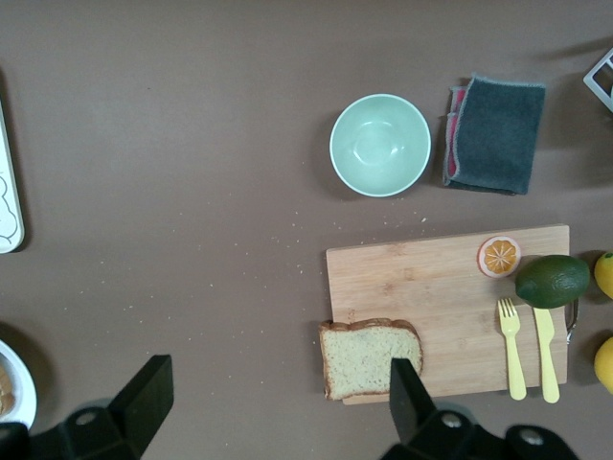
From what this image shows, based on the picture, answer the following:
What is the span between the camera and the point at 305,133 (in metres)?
0.495

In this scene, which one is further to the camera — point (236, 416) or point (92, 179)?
point (236, 416)

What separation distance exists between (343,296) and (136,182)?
0.329 meters

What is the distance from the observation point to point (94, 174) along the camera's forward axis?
20.17 inches

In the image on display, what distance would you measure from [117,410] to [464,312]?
1.628ft

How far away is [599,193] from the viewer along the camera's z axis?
1.630 feet

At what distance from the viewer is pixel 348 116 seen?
44.9cm

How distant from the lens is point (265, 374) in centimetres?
56.2

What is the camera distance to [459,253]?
1.654 ft

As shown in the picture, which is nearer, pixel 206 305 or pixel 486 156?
pixel 486 156

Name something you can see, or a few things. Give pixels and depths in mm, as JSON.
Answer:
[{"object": "cutting board", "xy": [420, 287], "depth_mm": 515}, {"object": "bread", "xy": [369, 358], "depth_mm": 518}, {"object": "green bowl", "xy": [380, 146], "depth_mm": 477}]

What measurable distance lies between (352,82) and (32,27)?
42.4 cm

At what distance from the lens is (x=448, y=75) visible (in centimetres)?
47.6

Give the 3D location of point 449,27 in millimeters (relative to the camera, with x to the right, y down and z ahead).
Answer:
(179, -259, 466)

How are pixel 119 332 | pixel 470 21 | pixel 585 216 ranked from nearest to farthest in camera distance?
pixel 470 21 → pixel 585 216 → pixel 119 332

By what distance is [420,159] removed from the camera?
1.470 feet

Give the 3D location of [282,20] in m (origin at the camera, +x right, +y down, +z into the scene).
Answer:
(-0.034, -0.270, 0.471)

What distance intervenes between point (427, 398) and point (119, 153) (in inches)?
20.29
